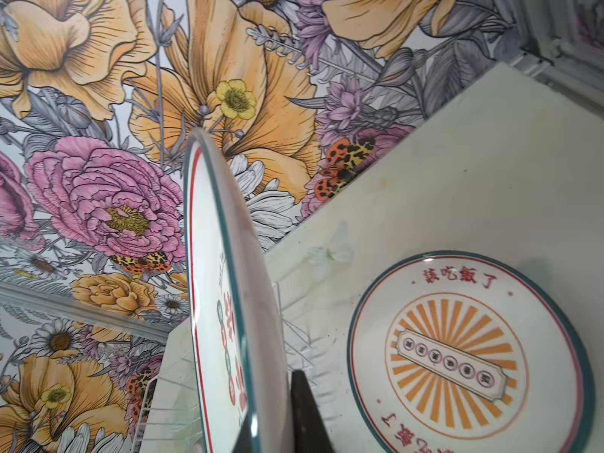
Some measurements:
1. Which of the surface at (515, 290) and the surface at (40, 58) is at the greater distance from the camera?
the surface at (40, 58)
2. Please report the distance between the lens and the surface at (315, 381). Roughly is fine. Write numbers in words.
three hundred sixty-six millimetres
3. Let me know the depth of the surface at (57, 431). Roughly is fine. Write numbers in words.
six hundred twenty millimetres
